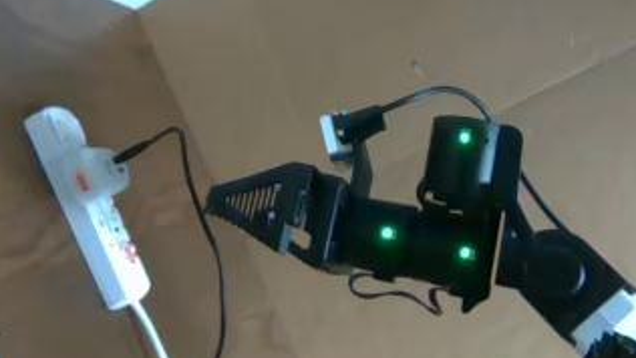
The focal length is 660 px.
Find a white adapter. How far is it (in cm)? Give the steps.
Pixel: (87, 177)
Endpoints: (56, 107), (142, 294)
Size in the image = sqrt((142 - 56)**2 + (294 - 107)**2) = 206 px
Physical size ~ 20.3 cm
Distance = focal length * physical size / size in the image = 660 * 20.3 / 206 = 65.0 cm
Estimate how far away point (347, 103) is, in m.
0.99
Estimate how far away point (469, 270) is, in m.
0.46
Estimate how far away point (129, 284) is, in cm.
63.3
